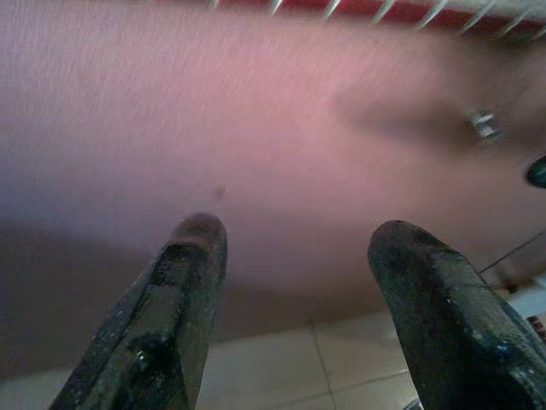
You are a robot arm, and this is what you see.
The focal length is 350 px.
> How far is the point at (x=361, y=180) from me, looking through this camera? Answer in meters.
0.297 meters.
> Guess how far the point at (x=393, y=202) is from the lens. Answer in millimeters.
344 millimeters.
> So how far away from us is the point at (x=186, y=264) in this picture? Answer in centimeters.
7.1 centimeters.
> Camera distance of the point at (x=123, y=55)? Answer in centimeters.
16.2 centimeters.
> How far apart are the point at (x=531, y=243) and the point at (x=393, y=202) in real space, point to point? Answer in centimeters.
39.6 centimeters.
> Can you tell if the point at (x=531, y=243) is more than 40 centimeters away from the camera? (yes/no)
Yes.
